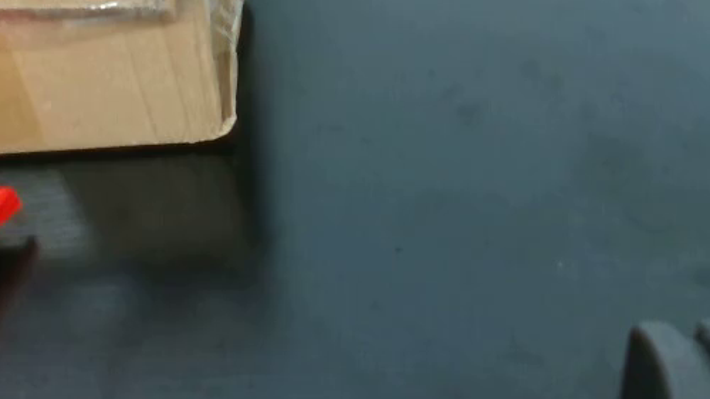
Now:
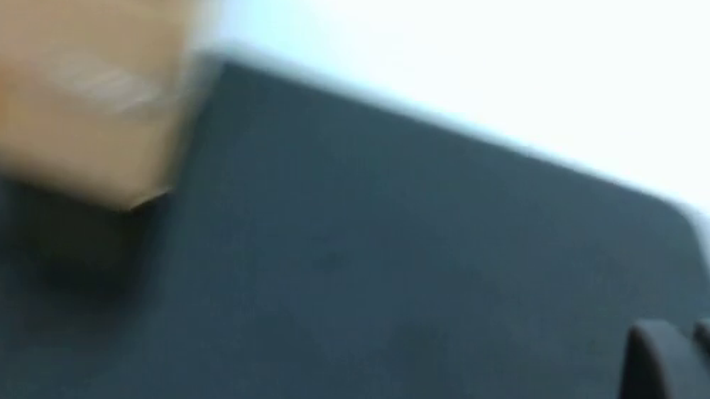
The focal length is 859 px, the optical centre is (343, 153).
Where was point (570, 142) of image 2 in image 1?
out of view
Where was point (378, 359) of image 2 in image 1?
[572, 181]
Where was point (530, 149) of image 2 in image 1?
out of view
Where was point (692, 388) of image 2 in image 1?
on the gripper
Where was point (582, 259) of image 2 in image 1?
out of view
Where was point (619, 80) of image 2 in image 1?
out of view
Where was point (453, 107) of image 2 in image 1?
out of view
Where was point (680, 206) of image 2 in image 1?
out of view
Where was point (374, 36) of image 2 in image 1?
out of view
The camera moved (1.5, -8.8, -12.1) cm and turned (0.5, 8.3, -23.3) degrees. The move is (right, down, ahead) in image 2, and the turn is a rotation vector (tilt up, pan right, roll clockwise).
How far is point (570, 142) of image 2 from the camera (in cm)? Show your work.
In image 1: out of view, so can't triangulate
Depth ≈ 82.5 cm
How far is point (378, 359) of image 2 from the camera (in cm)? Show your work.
In image 1: (572, 181)
Lens distortion: small
Without the rotation = (572, 181) rotated by (-0.5, -8.3, 23.3) degrees = (416, 249)
Shift in y = 249 − 359 = -110 px
Pixels from centre = 249 − 153 = 96 px
Depth = (focal length × move down − pixels from centre × move ahead) ÷ shift = (859 × (-8.8) − 96 × (-12.1)) ÷ (-110) = (-7559.2 − (-1161.6)) ÷ (-110) = -6397.6 ÷ (-110) = 58.2 cm
